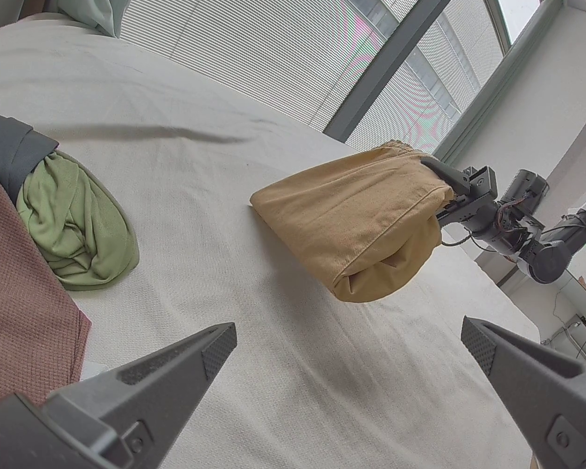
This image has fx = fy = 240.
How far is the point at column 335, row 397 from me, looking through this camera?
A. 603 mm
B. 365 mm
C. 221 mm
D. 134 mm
C.

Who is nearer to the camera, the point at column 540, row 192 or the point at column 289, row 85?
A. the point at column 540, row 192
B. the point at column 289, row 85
A.

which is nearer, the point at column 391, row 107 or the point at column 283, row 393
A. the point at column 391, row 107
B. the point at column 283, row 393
B.

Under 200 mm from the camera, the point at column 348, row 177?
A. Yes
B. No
B.

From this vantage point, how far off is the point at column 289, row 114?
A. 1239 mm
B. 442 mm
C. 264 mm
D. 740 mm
A.

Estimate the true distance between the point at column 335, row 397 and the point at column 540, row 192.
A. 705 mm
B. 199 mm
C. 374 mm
C.

